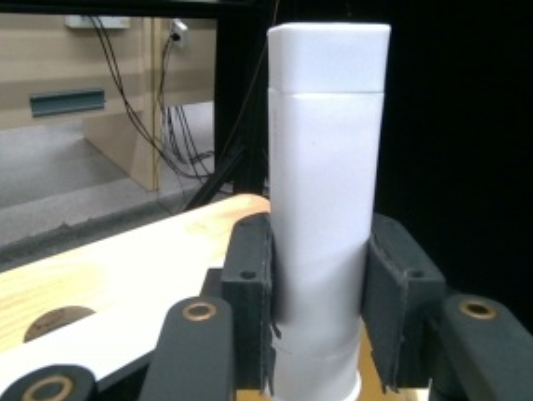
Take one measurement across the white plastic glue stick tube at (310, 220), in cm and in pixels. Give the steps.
Actual span ≈ 2.1 cm
Edge pixels: (273, 220), (369, 220)
Apparent span = 369 - 273 = 96 px
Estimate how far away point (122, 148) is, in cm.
160.1
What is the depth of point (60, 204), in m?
1.409
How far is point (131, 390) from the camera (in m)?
0.068
